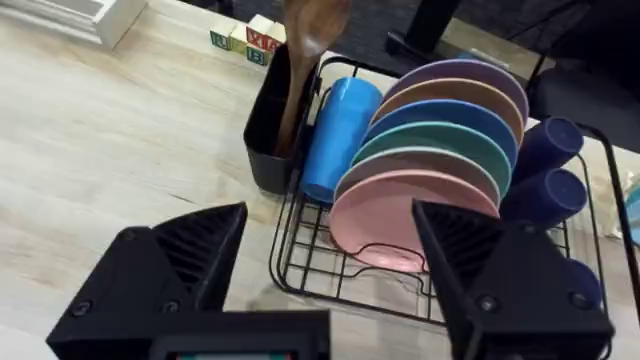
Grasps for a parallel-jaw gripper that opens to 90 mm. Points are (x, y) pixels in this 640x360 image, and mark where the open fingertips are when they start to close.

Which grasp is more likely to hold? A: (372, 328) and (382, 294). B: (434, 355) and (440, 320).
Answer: A

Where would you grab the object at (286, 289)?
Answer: [[353, 318], [358, 294]]

